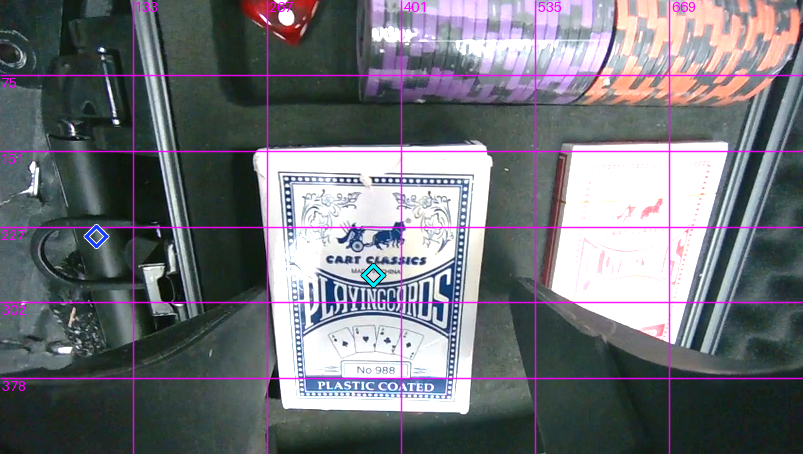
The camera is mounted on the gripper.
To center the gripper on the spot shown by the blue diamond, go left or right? left
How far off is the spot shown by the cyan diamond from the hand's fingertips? ~0.029 meters
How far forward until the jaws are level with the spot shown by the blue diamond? ~0.014 meters
